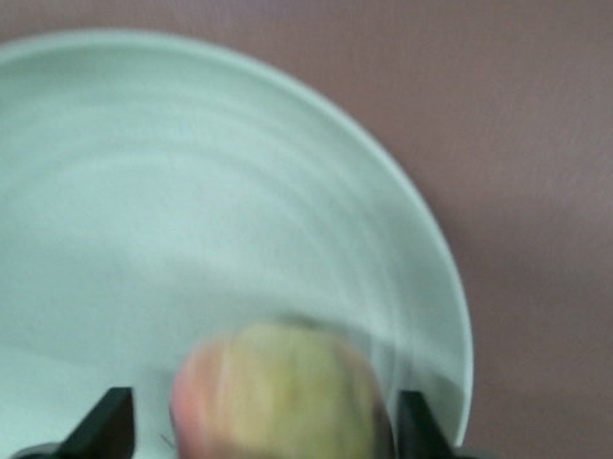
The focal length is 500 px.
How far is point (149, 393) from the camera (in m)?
0.191
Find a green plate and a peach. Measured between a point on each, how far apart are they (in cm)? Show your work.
Green plate: at (146, 211), depth ~ 17.6 cm
Peach: at (280, 428), depth ~ 13.3 cm
Gap across the image ~ 7.8 cm
Depth gap = 17.6 - 13.3 = 4.3 cm
Total distance = sqrt(gap across the image**2 + depth gap**2) = sqrt(7.8**2 + 4.3**2) = 8.9 cm
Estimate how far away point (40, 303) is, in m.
0.185
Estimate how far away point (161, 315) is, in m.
0.185
